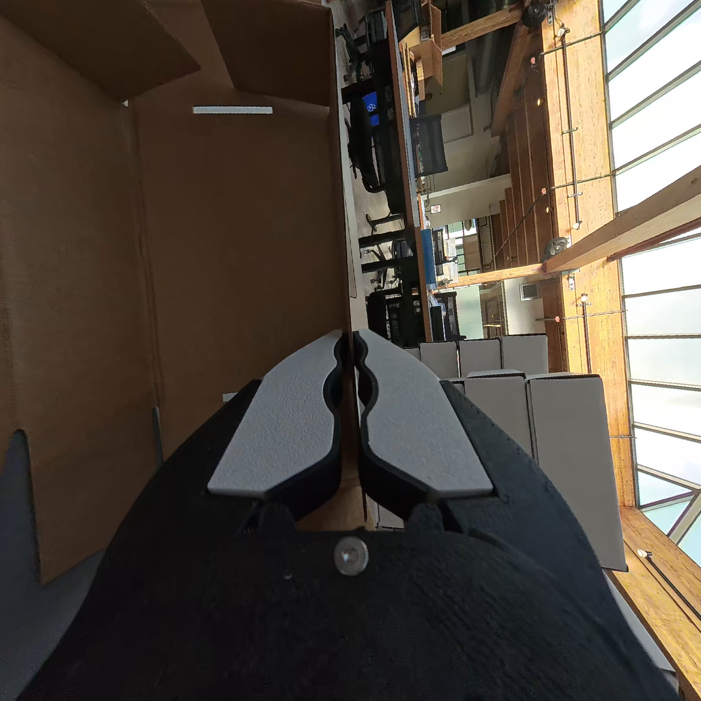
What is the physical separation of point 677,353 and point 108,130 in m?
7.273

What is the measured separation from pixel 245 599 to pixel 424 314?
1.651 m

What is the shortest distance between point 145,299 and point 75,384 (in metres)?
0.051

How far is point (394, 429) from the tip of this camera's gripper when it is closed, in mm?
73

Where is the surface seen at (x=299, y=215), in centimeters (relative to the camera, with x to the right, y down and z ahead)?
(-2.6, -7.0, 15.3)

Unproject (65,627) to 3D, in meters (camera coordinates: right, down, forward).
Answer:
(-0.103, 0.100, 0.107)

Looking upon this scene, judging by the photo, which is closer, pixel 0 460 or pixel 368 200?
pixel 0 460

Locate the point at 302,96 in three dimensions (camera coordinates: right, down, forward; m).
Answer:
(-0.024, -0.129, 0.149)

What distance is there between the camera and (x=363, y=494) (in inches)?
5.17

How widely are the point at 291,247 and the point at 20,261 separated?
0.334 ft

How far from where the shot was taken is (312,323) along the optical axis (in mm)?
154

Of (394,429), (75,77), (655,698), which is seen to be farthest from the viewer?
(75,77)

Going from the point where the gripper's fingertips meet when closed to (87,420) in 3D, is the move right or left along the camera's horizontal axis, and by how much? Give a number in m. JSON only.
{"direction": "left", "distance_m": 0.106}

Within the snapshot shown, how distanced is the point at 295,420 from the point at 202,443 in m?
0.024

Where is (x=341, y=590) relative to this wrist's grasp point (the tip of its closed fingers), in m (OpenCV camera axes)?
(-0.002, 0.045, -0.099)

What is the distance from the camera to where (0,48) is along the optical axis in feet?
0.344

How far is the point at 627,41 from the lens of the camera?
493.9 cm

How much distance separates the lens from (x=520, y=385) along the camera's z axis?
271 millimetres

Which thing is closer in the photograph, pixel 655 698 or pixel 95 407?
pixel 655 698

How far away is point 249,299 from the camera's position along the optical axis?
0.506ft

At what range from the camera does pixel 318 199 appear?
0.152m

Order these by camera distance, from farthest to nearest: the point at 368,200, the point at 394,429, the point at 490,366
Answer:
the point at 368,200, the point at 490,366, the point at 394,429

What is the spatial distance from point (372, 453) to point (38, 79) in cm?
18.7

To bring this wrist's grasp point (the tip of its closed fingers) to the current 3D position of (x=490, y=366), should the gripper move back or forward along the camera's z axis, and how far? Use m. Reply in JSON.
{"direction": "forward", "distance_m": 0.263}

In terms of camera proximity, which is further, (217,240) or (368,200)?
(368,200)

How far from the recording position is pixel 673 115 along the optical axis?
4.552m

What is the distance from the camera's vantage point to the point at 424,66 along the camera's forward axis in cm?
409.6
